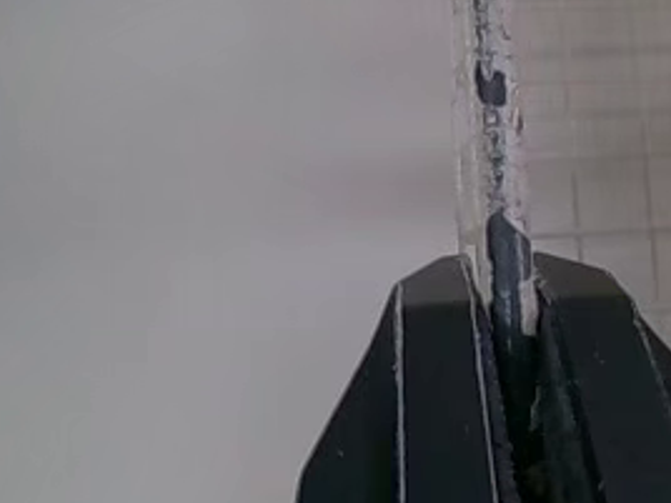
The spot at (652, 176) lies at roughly 19 centimetres from the camera.
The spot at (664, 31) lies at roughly 19 centimetres from the camera.
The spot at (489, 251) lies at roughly 8 centimetres from the camera.
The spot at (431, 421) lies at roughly 7 centimetres from the camera.
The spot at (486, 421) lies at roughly 7 centimetres from the camera.
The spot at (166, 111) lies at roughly 19 centimetres from the camera.
